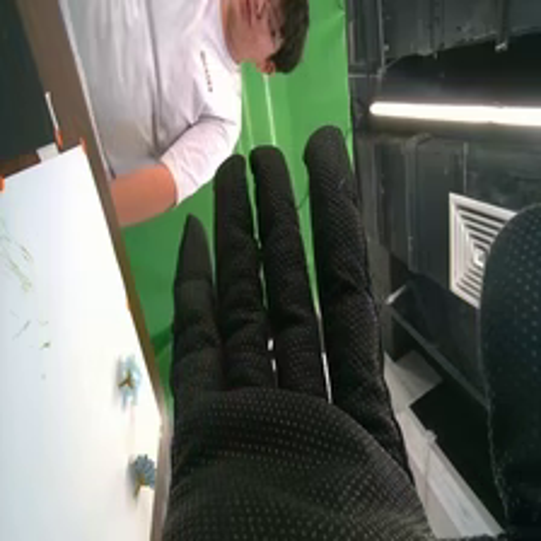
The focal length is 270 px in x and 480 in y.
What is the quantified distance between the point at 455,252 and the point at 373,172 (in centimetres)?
91.3

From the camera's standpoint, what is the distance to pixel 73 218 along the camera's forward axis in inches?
12.58

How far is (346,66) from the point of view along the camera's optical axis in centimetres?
145.6

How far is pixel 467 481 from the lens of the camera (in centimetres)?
228.8

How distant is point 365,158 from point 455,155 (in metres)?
0.95

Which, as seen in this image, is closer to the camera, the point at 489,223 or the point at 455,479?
the point at 489,223

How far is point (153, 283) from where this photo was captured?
4.659 ft

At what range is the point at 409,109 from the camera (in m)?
2.09

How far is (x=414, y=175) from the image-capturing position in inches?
87.93

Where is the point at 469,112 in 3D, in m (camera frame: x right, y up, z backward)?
(1.199, 0.535, -1.648)

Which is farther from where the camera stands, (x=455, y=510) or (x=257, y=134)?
(x=455, y=510)

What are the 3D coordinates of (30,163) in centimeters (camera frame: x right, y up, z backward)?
(-23.4, 5.7, -26.1)

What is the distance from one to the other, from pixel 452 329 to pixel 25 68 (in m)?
2.96

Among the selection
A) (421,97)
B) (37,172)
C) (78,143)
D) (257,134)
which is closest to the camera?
(37,172)

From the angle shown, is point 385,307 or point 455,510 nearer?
point 455,510

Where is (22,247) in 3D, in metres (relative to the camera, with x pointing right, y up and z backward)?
(-0.214, 0.010, -0.232)

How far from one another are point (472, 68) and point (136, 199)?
2139mm

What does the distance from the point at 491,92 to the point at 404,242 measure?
929mm

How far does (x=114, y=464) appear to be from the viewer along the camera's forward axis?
30.9cm

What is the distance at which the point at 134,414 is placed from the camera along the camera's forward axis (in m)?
0.38

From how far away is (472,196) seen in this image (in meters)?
1.82

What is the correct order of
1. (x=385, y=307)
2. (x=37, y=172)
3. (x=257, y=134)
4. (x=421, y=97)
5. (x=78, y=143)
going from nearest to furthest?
(x=37, y=172) < (x=78, y=143) < (x=257, y=134) < (x=421, y=97) < (x=385, y=307)

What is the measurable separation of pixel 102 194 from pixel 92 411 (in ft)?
0.69
